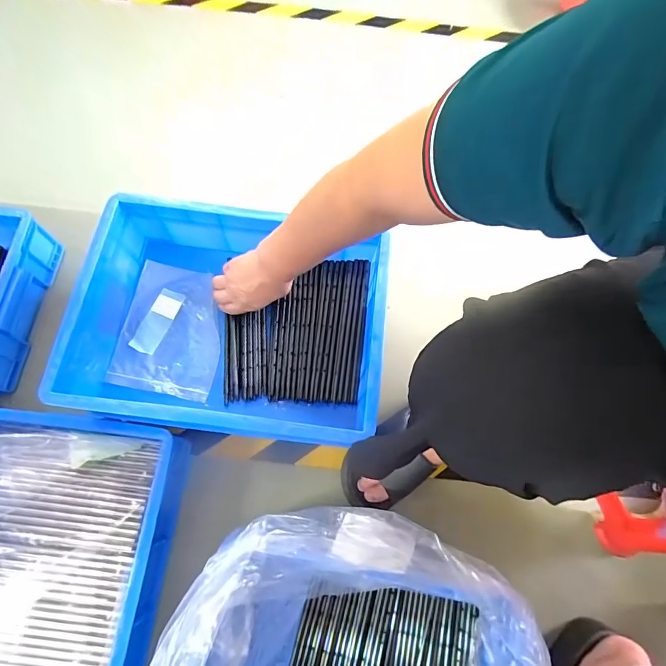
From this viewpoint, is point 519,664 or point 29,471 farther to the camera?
point 29,471

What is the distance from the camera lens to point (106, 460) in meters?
0.571

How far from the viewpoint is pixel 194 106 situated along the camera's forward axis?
1085 millimetres

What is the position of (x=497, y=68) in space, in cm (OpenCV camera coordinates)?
(9.3, -15.0, 22.2)

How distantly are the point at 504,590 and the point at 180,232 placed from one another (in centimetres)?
68.1

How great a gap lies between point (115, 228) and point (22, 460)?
35.2 centimetres

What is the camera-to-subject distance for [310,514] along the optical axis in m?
0.497

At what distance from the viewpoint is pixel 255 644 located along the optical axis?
0.563m

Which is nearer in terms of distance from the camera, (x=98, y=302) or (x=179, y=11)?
(x=98, y=302)

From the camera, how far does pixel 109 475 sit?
562 mm

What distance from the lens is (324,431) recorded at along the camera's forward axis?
47.0 cm

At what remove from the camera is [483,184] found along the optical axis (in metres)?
0.239

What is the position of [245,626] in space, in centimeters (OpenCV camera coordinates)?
(-11.0, 36.8, 49.2)

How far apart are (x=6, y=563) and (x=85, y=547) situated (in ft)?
0.324

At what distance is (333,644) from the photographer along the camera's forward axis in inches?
22.77

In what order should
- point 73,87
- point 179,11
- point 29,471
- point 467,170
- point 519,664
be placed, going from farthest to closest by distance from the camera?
point 73,87 > point 179,11 > point 29,471 > point 519,664 > point 467,170

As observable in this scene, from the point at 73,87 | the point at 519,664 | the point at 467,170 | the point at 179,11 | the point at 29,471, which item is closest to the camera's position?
the point at 467,170

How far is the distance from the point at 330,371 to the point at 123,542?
0.361m

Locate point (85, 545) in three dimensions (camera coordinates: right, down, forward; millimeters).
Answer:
(-330, 283, 523)

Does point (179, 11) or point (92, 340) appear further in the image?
point (179, 11)

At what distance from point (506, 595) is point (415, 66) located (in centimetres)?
116.8

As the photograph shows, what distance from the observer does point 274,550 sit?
0.460m

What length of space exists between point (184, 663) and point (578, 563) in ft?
1.920
